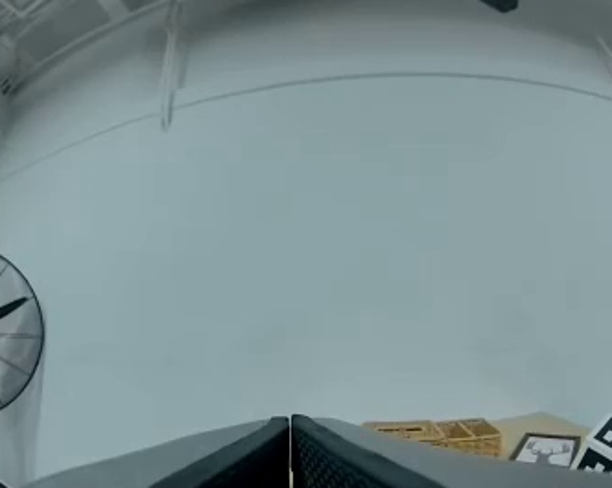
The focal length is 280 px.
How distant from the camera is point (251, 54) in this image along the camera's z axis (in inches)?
49.62

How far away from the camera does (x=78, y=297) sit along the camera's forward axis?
37.39 inches

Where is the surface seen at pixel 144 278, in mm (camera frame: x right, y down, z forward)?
(-607, 122, 943)

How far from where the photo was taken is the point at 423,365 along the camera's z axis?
0.783m

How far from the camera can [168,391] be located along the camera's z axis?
812mm

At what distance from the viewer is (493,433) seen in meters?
0.467

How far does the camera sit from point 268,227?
957mm

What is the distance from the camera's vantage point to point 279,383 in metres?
0.799

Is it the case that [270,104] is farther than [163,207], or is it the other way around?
[270,104]

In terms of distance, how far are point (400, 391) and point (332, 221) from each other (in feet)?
1.922

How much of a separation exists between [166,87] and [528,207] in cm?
163.1

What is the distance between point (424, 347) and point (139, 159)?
4.446ft

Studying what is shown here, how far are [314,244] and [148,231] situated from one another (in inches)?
25.70

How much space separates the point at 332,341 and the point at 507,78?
1.413 metres

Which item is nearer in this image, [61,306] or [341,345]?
[341,345]

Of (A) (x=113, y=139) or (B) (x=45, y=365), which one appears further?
(A) (x=113, y=139)

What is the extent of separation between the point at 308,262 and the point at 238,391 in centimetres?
48.2

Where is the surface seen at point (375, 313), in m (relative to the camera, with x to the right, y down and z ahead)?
(0.218, 0.215, 0.842)

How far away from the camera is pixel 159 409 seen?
793 mm

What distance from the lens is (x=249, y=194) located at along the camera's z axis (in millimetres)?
1001

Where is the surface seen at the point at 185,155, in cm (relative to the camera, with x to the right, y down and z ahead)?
(-49.4, -38.0, 108.7)
